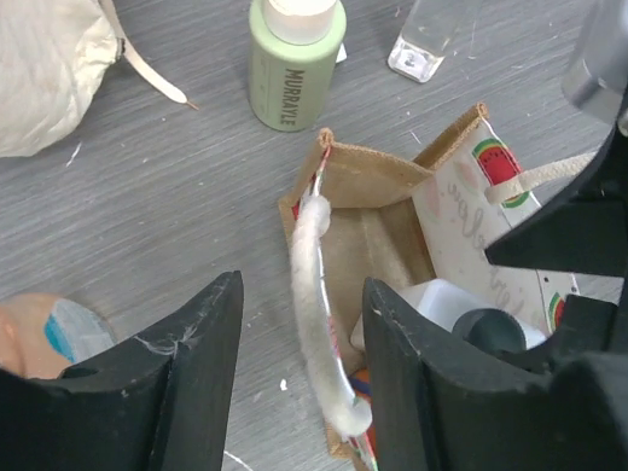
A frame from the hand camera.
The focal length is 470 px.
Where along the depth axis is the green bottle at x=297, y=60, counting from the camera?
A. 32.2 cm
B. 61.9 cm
A.
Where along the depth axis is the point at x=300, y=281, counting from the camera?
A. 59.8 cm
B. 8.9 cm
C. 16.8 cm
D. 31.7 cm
C.
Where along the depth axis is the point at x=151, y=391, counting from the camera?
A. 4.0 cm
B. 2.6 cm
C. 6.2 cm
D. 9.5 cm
C.
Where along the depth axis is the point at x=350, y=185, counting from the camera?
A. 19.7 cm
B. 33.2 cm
B.
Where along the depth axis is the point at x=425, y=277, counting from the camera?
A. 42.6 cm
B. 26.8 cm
A.
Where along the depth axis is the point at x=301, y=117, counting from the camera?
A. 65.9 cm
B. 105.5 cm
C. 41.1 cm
C.
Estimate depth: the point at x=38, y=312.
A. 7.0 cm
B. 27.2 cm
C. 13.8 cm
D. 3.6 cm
B.
